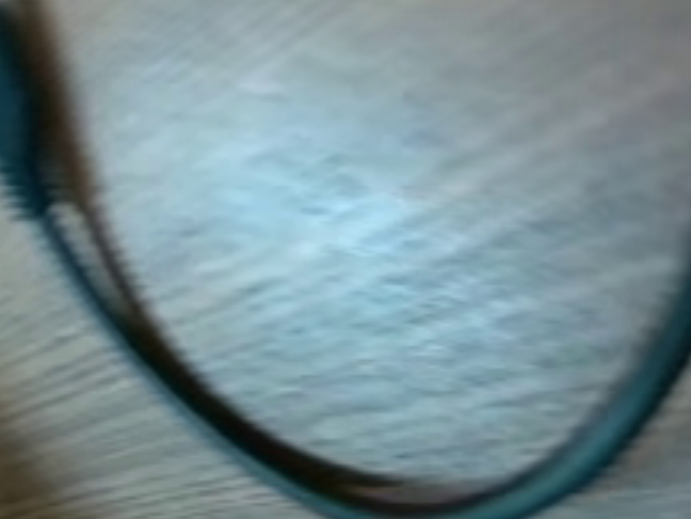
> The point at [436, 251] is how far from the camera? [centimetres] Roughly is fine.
About 15 centimetres.
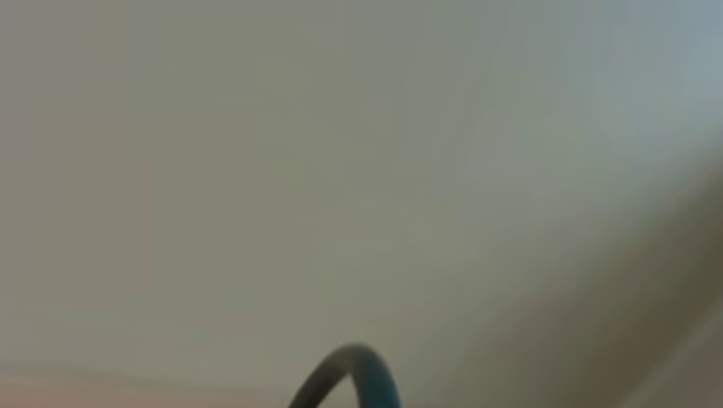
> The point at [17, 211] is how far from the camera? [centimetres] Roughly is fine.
About 48 centimetres.
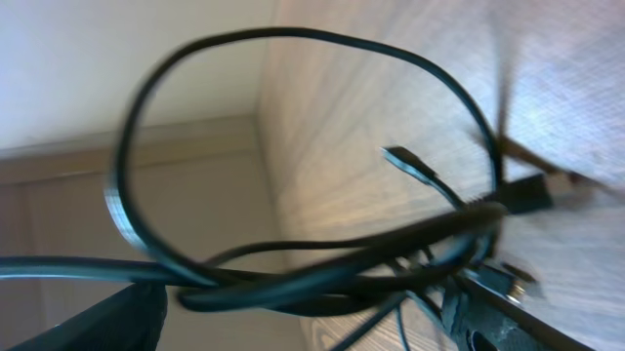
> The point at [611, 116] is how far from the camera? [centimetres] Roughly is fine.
About 14 centimetres.
